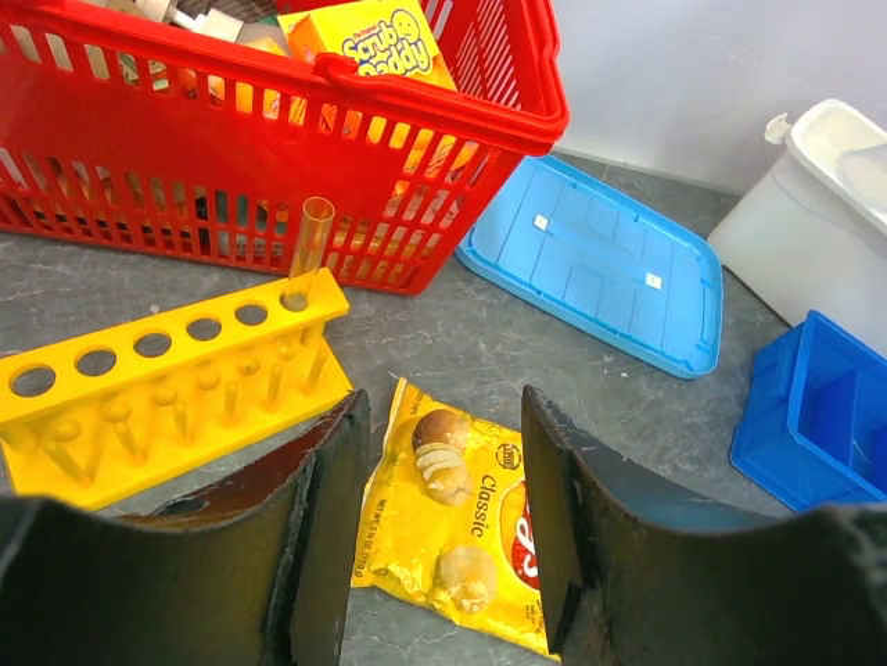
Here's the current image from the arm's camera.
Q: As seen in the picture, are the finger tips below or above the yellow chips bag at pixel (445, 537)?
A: above
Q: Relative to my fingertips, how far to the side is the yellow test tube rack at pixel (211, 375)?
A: left: 183mm
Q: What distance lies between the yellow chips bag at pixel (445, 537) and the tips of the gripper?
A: approx. 285mm
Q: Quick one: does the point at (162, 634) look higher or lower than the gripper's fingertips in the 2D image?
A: lower
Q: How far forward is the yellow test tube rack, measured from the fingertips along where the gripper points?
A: approx. 166mm
